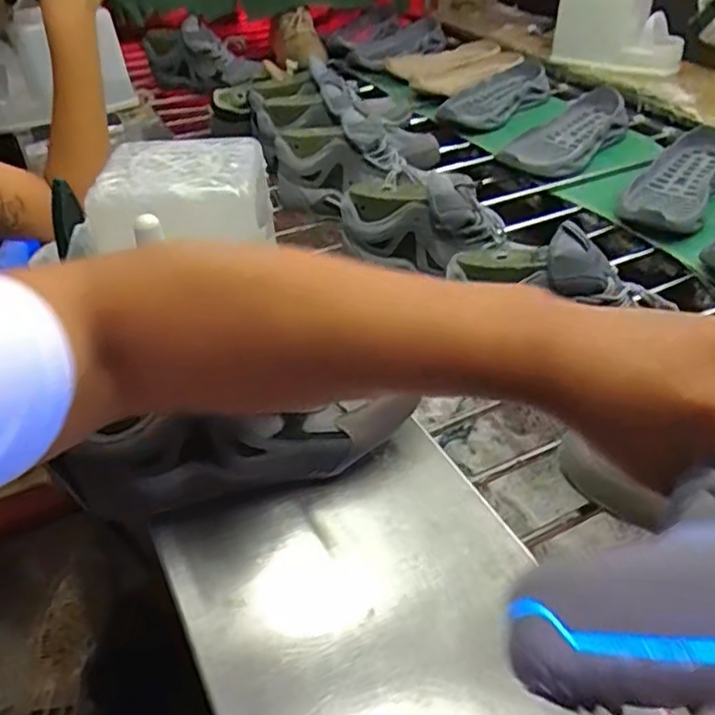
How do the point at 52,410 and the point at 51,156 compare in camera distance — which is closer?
the point at 52,410

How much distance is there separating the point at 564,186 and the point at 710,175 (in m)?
0.210

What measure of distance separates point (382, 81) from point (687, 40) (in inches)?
24.02

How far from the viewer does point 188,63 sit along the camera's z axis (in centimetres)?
130.9

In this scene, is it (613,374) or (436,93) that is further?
(436,93)

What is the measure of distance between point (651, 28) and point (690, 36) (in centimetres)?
7.6

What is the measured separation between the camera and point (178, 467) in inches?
19.24

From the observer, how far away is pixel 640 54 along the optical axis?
129.1cm

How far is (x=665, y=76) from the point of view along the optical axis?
1.259 metres

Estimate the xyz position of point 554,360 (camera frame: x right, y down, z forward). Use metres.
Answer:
(0.087, 0.001, 0.287)

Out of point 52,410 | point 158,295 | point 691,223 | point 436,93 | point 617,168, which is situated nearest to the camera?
point 52,410

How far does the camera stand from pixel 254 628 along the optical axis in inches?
17.58

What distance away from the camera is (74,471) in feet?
1.540

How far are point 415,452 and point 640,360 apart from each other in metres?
0.303

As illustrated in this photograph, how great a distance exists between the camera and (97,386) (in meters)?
0.323

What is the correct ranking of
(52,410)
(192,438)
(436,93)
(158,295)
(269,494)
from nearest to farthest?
1. (52,410)
2. (158,295)
3. (192,438)
4. (269,494)
5. (436,93)

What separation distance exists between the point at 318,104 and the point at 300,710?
851mm

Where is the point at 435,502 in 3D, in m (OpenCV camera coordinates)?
(0.062, 0.114, 0.512)

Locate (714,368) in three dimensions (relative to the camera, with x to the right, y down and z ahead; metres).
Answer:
(0.144, 0.005, 0.259)

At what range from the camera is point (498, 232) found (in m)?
0.721

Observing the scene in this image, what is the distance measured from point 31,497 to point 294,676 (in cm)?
62.5

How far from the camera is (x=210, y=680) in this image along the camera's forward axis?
0.422 metres
